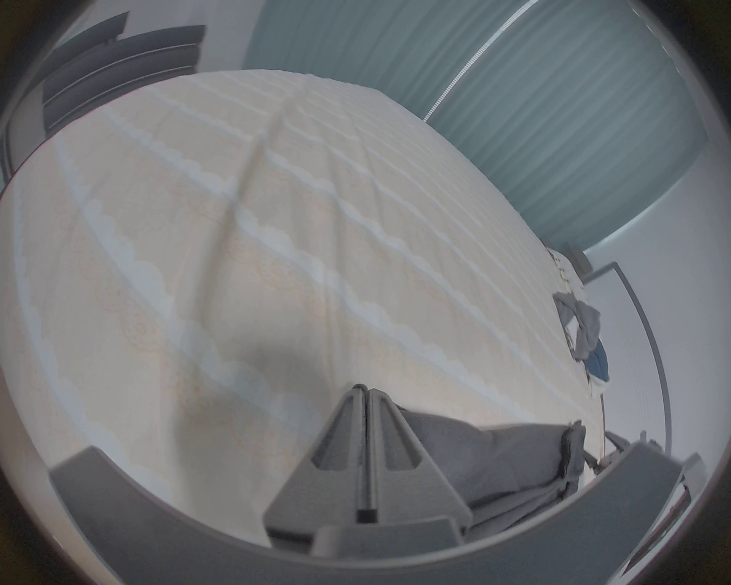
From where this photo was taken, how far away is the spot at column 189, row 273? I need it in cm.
~8.2cm
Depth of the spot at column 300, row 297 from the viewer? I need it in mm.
~112mm
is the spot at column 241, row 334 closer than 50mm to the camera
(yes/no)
no
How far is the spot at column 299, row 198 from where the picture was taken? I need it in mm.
~143mm
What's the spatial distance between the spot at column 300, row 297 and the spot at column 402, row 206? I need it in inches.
~6.6in
